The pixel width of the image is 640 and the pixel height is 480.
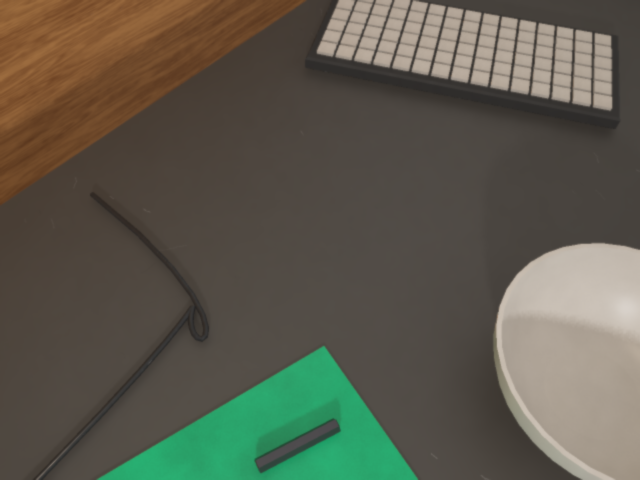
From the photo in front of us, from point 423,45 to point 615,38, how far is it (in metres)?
0.202

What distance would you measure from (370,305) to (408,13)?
348 mm

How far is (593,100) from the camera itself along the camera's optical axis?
1.848 ft

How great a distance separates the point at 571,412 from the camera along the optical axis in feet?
1.322

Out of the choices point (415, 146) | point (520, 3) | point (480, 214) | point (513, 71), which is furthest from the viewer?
point (520, 3)

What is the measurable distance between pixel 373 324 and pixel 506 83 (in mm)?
283

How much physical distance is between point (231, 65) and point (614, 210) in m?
0.381

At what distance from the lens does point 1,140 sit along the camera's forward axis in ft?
2.233

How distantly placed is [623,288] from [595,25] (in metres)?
0.364

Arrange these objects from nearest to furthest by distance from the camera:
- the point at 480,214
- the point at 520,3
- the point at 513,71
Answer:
1. the point at 480,214
2. the point at 513,71
3. the point at 520,3

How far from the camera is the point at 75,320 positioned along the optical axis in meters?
0.438

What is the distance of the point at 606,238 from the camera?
491 mm

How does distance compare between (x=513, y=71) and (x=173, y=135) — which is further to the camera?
(x=513, y=71)

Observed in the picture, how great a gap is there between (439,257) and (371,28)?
272 millimetres

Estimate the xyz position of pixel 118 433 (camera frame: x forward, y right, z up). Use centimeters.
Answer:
(39.2, -13.1, -12.6)

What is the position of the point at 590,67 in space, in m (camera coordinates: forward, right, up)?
(0.588, 0.264, 0.168)

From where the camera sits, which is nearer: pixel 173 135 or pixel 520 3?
pixel 173 135

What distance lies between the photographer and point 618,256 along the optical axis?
410 millimetres

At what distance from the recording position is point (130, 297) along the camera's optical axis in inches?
17.71

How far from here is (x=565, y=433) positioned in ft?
1.290

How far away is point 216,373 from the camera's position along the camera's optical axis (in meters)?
0.417

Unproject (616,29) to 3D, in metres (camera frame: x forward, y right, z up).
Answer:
(0.652, 0.321, 0.228)
